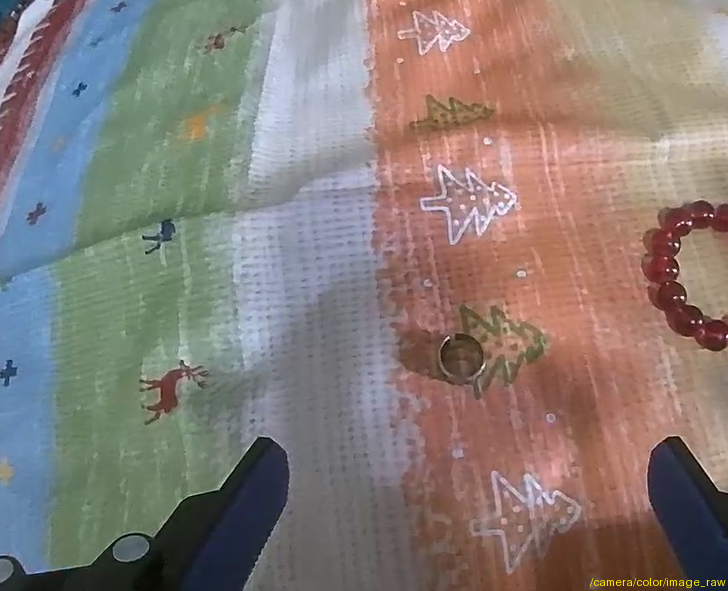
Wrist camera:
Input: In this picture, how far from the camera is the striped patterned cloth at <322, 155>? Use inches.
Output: approximately 10.1 inches
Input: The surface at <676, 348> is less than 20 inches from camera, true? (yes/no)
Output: yes
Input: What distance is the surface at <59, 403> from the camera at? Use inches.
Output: approximately 9.3 inches
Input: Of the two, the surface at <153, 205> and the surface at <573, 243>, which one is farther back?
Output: the surface at <153, 205>
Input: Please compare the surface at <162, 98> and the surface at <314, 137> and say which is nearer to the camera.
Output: the surface at <314, 137>
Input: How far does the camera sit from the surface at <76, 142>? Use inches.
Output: approximately 12.5 inches
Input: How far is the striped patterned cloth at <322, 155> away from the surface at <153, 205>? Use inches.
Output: approximately 3.9 inches
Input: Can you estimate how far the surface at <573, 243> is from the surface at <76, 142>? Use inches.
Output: approximately 12.8 inches
